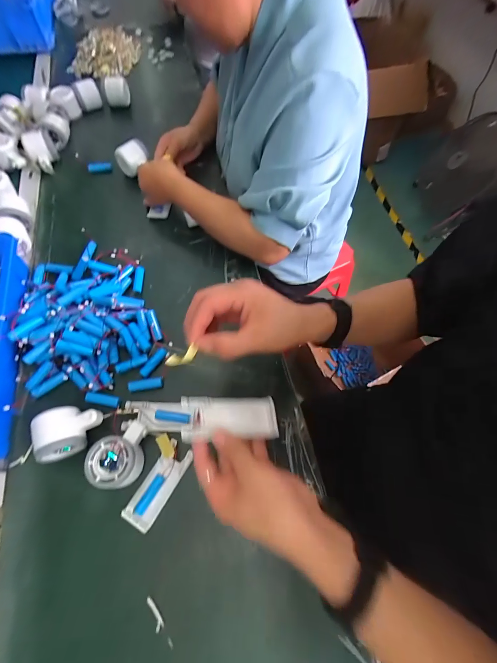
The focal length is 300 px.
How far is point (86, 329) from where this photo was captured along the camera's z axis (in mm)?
448

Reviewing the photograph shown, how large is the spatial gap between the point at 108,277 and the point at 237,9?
0.459 metres

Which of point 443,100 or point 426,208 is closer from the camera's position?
point 426,208

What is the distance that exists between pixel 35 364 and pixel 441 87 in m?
2.664

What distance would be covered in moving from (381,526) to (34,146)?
3.027 feet

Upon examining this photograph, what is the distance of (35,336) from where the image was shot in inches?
17.06

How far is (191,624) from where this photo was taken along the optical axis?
1.142 feet

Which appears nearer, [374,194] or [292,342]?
[292,342]

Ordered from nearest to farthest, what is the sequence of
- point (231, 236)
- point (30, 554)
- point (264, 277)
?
point (30, 554) → point (231, 236) → point (264, 277)

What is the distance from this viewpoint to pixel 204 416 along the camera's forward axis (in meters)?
0.314

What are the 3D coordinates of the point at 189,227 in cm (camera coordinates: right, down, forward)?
(-11.7, -20.6, 59.3)

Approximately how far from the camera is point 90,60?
3.002ft

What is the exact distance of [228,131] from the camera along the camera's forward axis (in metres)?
0.576

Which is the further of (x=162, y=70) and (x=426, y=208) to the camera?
(x=426, y=208)

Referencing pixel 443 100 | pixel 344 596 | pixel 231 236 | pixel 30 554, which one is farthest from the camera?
pixel 443 100

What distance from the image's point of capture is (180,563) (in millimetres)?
386

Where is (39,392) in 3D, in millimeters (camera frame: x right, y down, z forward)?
(-307, 89, 439)

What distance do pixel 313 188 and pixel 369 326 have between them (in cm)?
22.9

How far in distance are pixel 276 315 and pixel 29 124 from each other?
0.827 metres

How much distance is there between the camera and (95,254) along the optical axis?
23.13 inches

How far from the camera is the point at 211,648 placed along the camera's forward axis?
340mm

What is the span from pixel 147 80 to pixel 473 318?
1.251m

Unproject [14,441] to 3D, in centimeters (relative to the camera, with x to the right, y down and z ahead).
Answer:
(-31.8, 14.9, 40.6)
